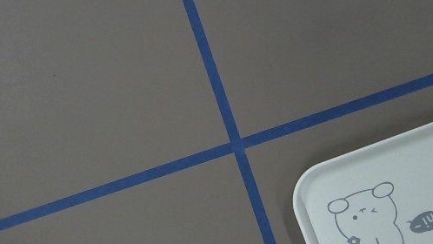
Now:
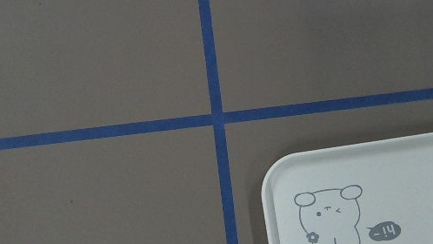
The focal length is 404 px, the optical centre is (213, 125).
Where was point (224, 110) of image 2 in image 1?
[242, 136]
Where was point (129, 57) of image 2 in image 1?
[144, 106]
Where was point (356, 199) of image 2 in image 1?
[389, 195]
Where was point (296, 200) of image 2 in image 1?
[330, 209]
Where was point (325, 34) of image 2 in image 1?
[323, 42]
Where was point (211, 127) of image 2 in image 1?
[233, 155]
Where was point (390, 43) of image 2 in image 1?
[389, 36]
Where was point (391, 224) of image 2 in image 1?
[431, 213]
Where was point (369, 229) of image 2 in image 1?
[409, 223]
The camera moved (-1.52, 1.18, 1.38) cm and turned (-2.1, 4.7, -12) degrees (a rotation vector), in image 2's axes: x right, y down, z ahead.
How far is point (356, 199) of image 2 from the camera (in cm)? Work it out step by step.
Same point in image 1: (389, 195)
Lens distortion: small
Without the rotation = (389, 195) rotated by (2.1, -4.7, 12) degrees = (334, 208)
Disparity in x = 334 - 356 = -22 px
Pixels from centre = 334 - 213 = 121 px
Depth = (focal length × move right - pixels from centre × move ahead) / disparity = (404 × (-1.52) - 121 × 1.38) / (-22) = (-614.08 - 166.98) / (-22) = -781.06 / (-22) = 35.5 cm
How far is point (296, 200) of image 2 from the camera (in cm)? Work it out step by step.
Same point in image 1: (330, 209)
Lens distortion: small
Without the rotation = (330, 209) rotated by (2.1, -4.7, 12) degrees = (276, 211)
Disparity in x = 276 - 296 = -20 px
Pixels from centre = 276 - 213 = 63 px
Depth = (focal length × move right - pixels from centre × move ahead) / disparity = (404 × (-1.52) - 63 × 1.38) / (-20) = (-614.08 - 86.94) / (-20) = -701.02 / (-20) = 35.1 cm
